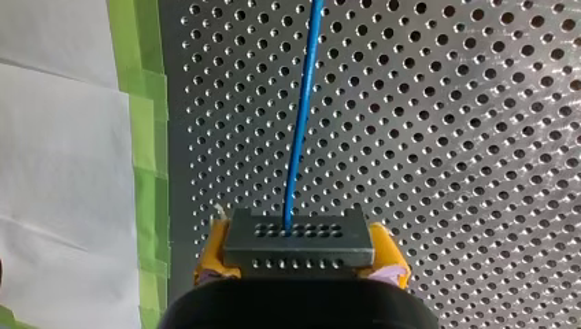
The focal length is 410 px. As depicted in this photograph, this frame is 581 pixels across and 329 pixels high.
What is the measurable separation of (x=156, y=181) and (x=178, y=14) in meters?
0.179

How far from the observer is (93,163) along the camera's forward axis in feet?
1.525

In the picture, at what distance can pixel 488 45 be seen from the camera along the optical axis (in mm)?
306

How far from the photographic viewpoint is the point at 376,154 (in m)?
0.368

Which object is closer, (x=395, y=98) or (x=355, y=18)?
(x=355, y=18)

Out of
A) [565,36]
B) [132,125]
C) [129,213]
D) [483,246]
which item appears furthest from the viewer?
[129,213]

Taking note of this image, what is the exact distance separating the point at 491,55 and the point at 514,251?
0.183 meters

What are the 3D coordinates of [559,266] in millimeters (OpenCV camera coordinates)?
(243, 82, 376)

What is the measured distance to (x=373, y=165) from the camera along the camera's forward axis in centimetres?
37.5

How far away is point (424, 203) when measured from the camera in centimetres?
38.3

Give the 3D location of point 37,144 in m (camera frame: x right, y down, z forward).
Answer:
(-0.293, -0.036, 0.477)

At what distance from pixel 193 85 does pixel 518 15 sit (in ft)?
0.876

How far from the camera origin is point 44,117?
0.452 metres

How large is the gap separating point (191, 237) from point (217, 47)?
0.731ft

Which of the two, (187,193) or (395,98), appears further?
(187,193)

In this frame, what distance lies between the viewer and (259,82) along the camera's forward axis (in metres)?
0.363

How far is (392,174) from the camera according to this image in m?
0.374

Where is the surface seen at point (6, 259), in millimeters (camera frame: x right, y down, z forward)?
(-438, 128, 632)

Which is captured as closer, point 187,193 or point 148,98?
point 148,98

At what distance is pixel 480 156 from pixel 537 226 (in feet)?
0.276

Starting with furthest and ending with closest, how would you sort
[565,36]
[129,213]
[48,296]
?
[48,296] → [129,213] → [565,36]

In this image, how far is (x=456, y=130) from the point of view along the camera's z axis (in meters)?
0.343

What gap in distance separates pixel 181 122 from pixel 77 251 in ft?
0.910
